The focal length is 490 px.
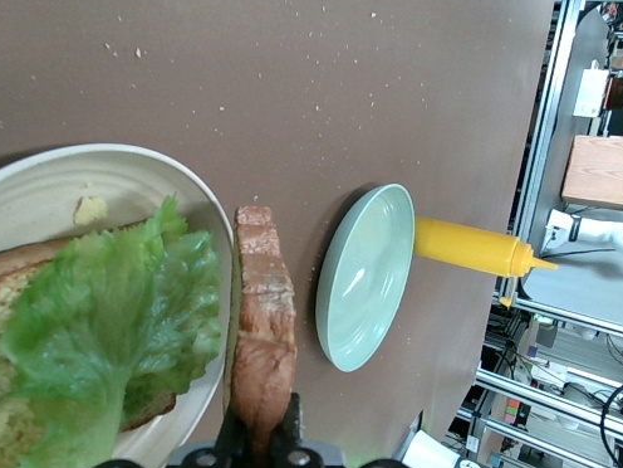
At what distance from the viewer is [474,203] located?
94.5 cm

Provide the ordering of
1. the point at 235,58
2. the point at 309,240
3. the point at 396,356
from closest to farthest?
the point at 235,58 → the point at 309,240 → the point at 396,356

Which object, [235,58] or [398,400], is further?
[398,400]

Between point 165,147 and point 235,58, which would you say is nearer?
point 165,147

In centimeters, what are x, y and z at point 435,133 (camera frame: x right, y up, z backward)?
(16.2, 13.1, -64.4)

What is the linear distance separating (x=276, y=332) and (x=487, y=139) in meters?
0.883

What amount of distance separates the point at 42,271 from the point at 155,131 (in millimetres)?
95

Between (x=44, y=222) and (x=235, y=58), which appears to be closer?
(x=44, y=222)

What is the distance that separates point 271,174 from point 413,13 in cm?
27.0

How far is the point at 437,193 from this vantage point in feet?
2.362

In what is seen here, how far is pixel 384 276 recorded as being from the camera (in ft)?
1.864

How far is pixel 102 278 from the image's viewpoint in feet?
0.678

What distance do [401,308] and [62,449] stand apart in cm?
55.6

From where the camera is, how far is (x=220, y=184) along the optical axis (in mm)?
309

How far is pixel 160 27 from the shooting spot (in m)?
0.243

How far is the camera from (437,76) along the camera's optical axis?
0.602 metres

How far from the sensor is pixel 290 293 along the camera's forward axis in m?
0.148

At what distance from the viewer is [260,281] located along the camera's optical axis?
5.99 inches

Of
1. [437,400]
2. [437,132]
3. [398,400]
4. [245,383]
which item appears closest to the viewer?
[245,383]

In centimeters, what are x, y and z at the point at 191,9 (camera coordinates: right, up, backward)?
(-6.4, 12.0, -25.7)

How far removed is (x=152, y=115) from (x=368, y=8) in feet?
0.824

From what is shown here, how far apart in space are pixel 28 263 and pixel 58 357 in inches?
1.59

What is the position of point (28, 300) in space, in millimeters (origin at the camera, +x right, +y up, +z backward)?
(-114, -26, -190)
